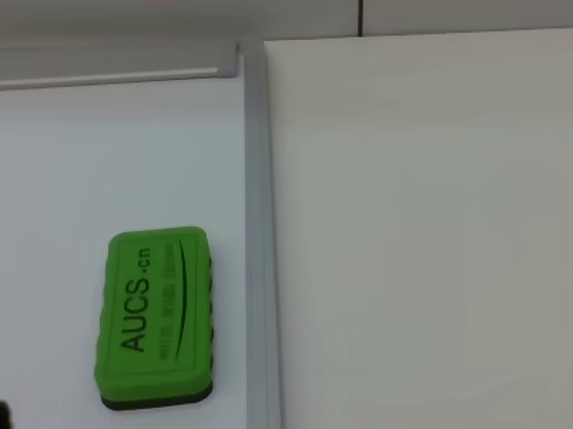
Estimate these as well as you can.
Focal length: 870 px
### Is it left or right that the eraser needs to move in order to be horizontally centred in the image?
Right

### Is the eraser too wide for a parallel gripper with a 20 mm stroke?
Yes

